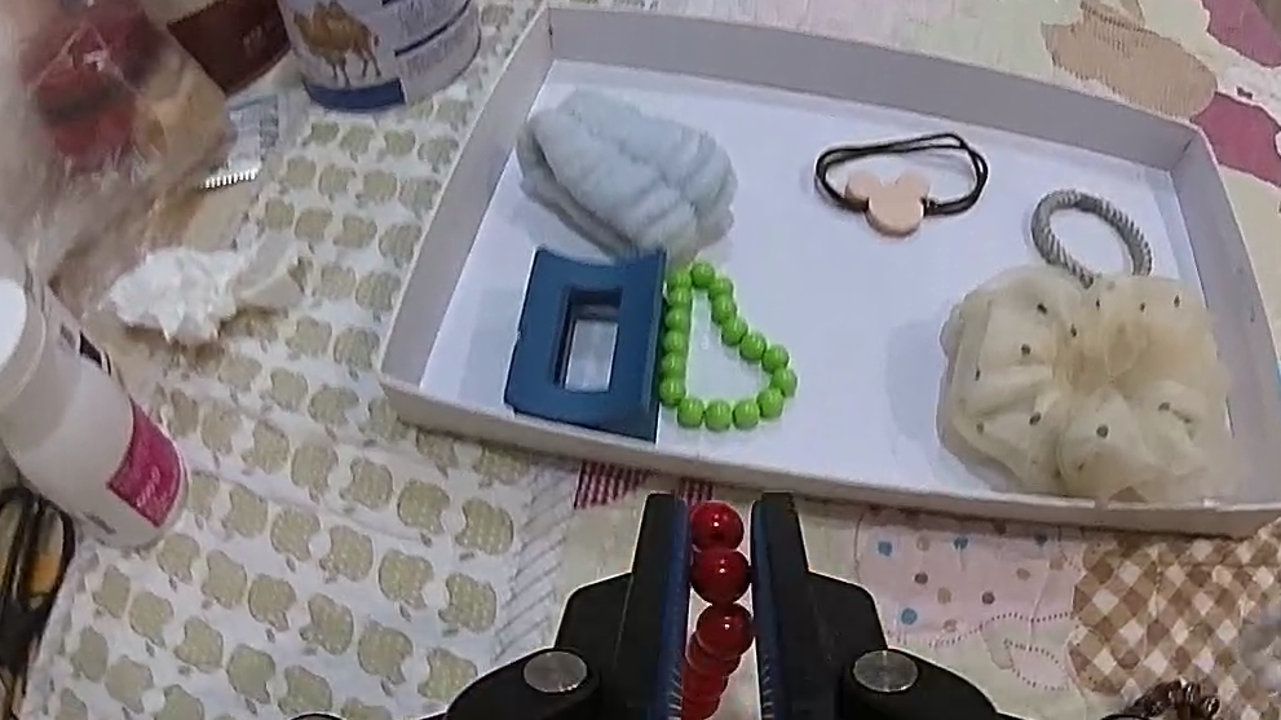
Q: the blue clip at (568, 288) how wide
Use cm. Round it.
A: 5 centimeters
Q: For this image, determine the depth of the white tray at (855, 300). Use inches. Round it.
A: 12 inches
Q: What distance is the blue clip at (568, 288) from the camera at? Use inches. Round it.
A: 11 inches
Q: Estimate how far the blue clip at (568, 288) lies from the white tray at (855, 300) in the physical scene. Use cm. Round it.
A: 11 centimeters
